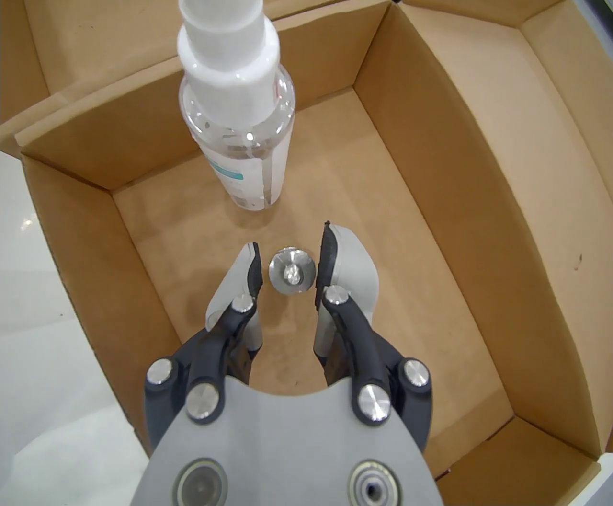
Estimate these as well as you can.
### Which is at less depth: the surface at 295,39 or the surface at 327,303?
the surface at 327,303

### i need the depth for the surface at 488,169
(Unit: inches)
about 4.8 in

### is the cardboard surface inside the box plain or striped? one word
plain

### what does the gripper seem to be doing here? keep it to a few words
grasping a small round metal object

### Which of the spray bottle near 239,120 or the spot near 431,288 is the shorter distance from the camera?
the spray bottle

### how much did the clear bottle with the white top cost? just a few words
can't tell from the photo

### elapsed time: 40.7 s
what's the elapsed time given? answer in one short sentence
the elapsed time is 40.7 s.

